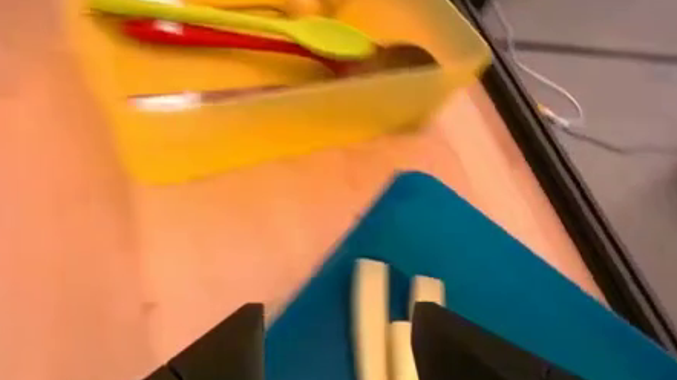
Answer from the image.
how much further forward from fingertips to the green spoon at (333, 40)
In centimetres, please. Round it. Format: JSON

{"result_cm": 28}

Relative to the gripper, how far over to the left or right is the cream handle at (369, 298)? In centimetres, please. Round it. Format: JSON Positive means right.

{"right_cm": 3}

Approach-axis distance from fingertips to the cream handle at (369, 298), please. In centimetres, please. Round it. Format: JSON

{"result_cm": 14}

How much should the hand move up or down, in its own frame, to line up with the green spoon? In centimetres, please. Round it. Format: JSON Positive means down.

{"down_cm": -6}

